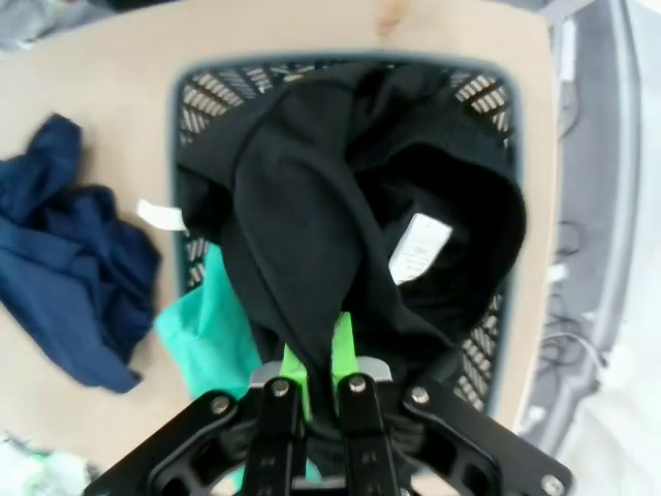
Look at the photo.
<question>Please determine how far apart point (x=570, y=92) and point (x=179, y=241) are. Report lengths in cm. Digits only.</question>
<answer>147</answer>
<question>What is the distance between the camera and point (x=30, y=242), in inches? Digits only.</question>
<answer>11</answer>
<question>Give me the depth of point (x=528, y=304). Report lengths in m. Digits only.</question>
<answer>0.36</answer>
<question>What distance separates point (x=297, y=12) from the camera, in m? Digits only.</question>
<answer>0.30</answer>
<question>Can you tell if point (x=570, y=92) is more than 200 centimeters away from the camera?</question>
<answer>no</answer>
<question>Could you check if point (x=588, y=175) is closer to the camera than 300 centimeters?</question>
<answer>yes</answer>
